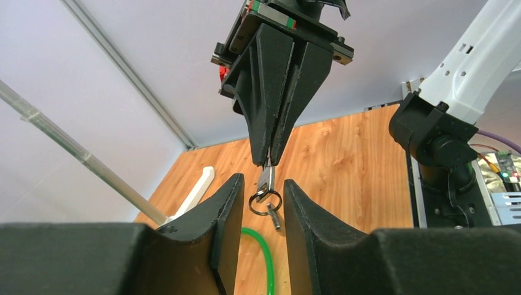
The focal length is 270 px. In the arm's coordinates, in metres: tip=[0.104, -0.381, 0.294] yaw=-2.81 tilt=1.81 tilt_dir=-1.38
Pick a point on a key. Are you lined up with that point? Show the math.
Key: pixel (266, 180)
Going straight down, the gripper lands at: (263, 183)
Error right in the image ≈ 0.004 m
Error up in the image ≈ -0.004 m
Image right, in the arm's axes = (cos(yaw), sin(yaw)) = (cos(-2.81), sin(-2.81)) = (-0.946, -0.326)
Image up, in the arm's axes = (-sin(yaw), cos(yaw)) = (0.326, -0.946)
Move = error right × image right + error up × image up = 0.004 × (-0.946, -0.326) + (-0.004) × (0.326, -0.946) = (-0.005, 0.002) m
New position = tip + move = (0.104, -0.381) + (-0.005, 0.002) = (0.099, -0.379) m
Distance to move = √((-0.005)² + 0.002²) = 0.005 m
Lined up (within 0.02 m)? 0.005 < 0.02, so yes
